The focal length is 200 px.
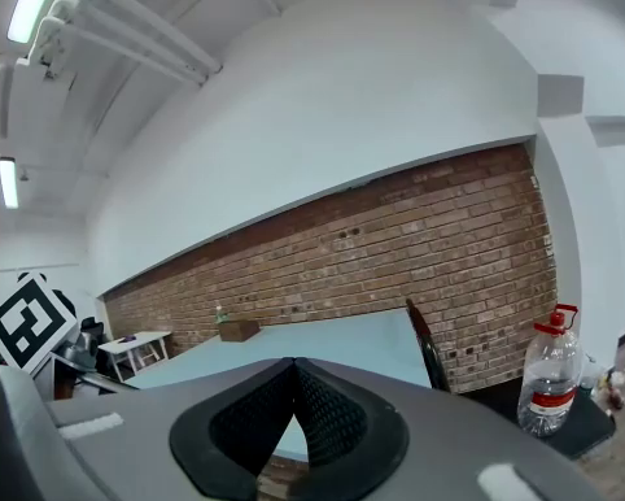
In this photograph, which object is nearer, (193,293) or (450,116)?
(450,116)

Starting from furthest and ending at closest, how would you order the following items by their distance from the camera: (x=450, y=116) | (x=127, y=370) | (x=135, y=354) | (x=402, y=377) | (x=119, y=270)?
(x=127, y=370), (x=119, y=270), (x=135, y=354), (x=450, y=116), (x=402, y=377)

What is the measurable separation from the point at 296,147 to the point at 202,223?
0.78 m

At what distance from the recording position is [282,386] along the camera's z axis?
87mm

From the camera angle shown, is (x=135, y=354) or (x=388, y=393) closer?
(x=388, y=393)

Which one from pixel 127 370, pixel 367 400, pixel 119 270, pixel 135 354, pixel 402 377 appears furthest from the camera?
pixel 127 370

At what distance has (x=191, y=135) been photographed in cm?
123.9

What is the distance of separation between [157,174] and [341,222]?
167.0 cm

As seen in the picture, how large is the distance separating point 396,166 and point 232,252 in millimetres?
1086

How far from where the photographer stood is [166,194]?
1342 mm

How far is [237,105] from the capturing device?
1.08 metres

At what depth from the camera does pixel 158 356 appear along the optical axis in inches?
54.94

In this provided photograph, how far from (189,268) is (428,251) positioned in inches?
65.51

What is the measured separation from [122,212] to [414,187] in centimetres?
284.8

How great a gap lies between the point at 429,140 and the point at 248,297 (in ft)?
4.34

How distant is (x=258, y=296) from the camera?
1.20 m

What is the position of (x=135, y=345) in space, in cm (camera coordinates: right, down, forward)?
(-155.7, 83.2, 121.4)

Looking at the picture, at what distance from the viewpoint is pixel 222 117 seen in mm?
1130

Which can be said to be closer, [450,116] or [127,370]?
[450,116]

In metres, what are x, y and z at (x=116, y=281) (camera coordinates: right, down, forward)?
(-2.591, 0.367, 1.847)

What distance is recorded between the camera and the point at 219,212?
44.58 inches

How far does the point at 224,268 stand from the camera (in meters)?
1.29

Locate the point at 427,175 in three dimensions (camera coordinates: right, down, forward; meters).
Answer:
(0.568, -0.370, 0.880)
